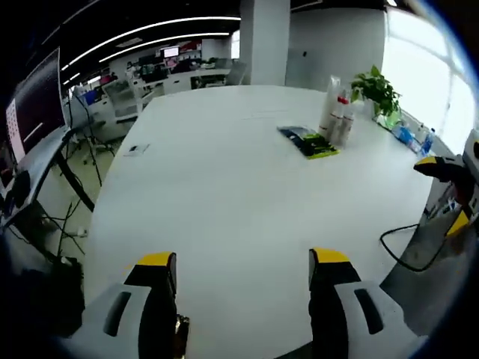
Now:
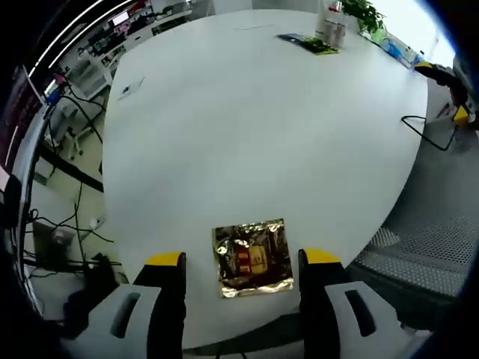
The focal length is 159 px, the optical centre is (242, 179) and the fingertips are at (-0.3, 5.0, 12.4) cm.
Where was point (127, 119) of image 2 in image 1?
[125, 182]
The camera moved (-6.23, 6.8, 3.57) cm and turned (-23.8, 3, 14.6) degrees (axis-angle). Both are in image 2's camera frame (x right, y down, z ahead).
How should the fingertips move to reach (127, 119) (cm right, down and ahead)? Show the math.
Same point in image 1: (125, 182)
Lens distortion: too large to triangulate
Depth by eye: about 20.3 cm
Right of the camera: about -19.5 cm
Down from the camera: about -10.2 cm
From the fingertips = (right, down, depth) - fingertips = (-19.5, -10.2, 20.3) - (-0.3, 5.0, 12.4) = (-19.2, -15.2, 7.9) cm
Between the fingers? no
